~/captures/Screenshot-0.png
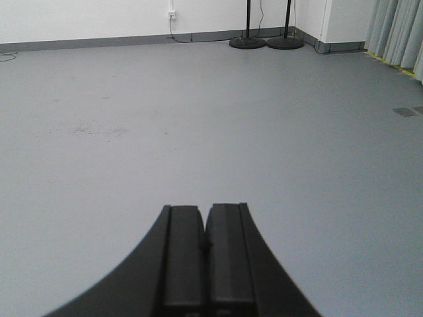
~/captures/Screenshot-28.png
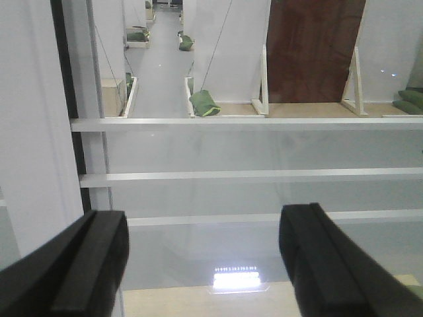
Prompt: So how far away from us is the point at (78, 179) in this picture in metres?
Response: The depth of the point at (78, 179) is 0.35 m.

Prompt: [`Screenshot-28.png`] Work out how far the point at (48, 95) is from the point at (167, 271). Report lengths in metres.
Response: Between the point at (48, 95) and the point at (167, 271), the distance is 0.28 m.

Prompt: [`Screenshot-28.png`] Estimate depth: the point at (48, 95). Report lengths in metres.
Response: The camera sees the point at (48, 95) at a depth of 0.30 m.

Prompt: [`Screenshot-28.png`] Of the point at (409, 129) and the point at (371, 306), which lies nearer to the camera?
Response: Between the point at (409, 129) and the point at (371, 306), the one that comes first in depth is the point at (371, 306).

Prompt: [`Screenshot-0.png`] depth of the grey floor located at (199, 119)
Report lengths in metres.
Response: The distance from the camera to the grey floor located at (199, 119) is 2.05 m.

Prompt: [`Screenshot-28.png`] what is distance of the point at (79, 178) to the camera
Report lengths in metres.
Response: The camera depth at the point at (79, 178) is 0.35 m.

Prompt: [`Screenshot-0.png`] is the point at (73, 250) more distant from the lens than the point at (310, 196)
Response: no

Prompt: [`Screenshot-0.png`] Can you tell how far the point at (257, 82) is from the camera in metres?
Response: The distance from the camera to the point at (257, 82) is 2.58 m.

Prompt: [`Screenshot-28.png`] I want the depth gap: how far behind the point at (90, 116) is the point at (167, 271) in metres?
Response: The point at (167, 271) is farther from the camera than the point at (90, 116) by 0.11 m.

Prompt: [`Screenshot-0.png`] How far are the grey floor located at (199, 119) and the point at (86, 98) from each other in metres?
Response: The real-world distance between the grey floor located at (199, 119) and the point at (86, 98) is approximately 0.91 m.

